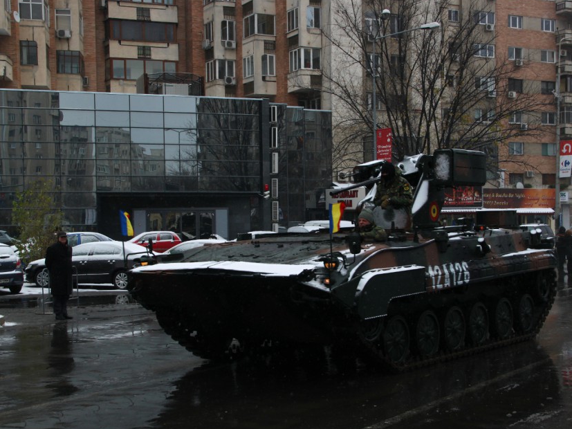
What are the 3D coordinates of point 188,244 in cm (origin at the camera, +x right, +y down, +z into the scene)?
(-127, 39, 1016)

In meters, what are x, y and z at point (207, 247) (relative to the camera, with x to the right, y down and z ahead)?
(-0.96, 0.40, 9.58)

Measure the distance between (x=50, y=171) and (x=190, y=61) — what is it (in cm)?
1549

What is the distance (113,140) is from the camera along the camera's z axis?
36.2 metres

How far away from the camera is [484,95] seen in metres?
27.1

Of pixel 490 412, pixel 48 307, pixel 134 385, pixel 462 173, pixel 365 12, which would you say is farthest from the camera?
pixel 365 12

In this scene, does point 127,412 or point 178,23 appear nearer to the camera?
point 127,412

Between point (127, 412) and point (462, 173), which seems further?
point (462, 173)

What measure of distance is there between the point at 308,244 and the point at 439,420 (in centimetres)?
288

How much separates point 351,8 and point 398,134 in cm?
1338

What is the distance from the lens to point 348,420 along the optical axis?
6.62 m

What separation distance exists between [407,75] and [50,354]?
2152cm

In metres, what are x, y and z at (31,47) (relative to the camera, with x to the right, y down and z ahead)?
(-13.13, -8.62, 40.54)

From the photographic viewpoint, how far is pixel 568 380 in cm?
820

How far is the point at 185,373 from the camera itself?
9.03 meters

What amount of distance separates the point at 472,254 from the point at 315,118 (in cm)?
3240

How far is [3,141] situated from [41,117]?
1989 mm

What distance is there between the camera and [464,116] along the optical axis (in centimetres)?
2666

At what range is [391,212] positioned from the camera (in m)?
9.75

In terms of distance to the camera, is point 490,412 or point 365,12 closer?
point 490,412

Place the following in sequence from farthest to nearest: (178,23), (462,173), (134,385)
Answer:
(178,23), (462,173), (134,385)

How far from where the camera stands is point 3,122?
35.1 metres

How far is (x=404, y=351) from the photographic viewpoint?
8746 mm
